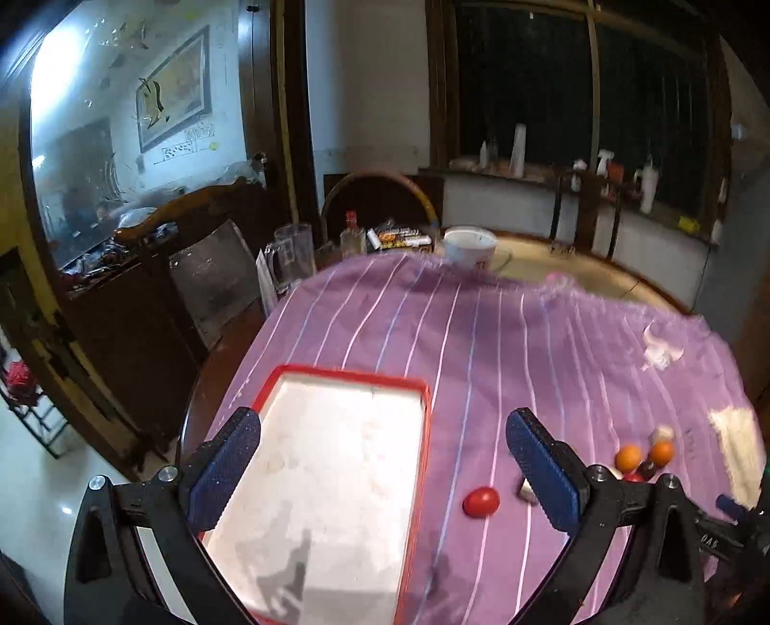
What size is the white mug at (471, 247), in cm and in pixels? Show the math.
True size ≈ 9.6 cm
Edge pixels: (442, 241), (494, 252)
Size in pixels = sqrt((494 - 442)^2 + (252 - 241)^2) = 53 px
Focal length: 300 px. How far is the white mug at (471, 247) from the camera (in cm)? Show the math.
Depth = focal length * true size / size in pixels = 300 * 9.6 / 53 = 54.3 cm
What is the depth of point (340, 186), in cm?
175.6
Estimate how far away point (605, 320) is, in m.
0.458
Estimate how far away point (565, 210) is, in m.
1.248
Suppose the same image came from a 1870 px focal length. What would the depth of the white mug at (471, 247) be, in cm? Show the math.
Depth = focal length * true size / size in pixels = 1870 * 9.6 / 53 = 338.7 cm
